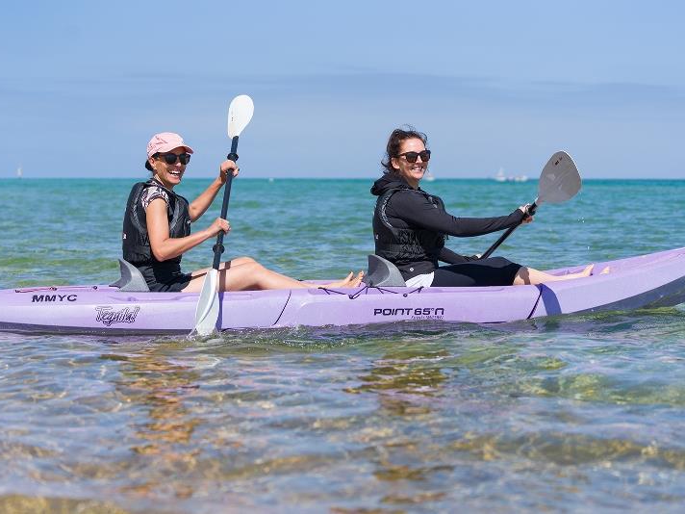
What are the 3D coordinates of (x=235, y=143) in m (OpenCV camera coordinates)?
(-0.90, -0.95, 15.38)

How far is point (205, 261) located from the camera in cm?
2633

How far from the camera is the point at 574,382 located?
33.8ft

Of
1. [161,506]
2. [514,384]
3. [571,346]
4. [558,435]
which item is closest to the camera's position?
[161,506]

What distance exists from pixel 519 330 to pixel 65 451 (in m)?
6.11

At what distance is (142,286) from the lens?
13433mm

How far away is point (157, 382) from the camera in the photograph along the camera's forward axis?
1042 cm

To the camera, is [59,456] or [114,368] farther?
[114,368]

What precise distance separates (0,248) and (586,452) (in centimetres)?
2203

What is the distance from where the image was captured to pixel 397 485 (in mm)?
7140

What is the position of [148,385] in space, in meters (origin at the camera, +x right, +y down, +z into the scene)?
(-1.09, 0.72, 10.29)

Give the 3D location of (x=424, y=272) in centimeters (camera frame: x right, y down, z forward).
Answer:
(62, 12, 1377)

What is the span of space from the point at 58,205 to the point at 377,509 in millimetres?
67971

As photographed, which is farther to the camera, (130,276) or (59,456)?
(130,276)

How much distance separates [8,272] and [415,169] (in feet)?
34.1

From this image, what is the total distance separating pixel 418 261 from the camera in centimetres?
1375

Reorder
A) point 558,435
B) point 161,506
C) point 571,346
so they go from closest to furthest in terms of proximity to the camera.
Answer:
point 161,506
point 558,435
point 571,346

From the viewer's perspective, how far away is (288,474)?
7434mm

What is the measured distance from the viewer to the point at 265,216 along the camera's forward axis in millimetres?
55380

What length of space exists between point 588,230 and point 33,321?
26.7 m

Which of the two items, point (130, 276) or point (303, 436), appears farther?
point (130, 276)

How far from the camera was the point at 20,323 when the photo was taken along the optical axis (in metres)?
13.3

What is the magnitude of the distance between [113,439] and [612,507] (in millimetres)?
2555
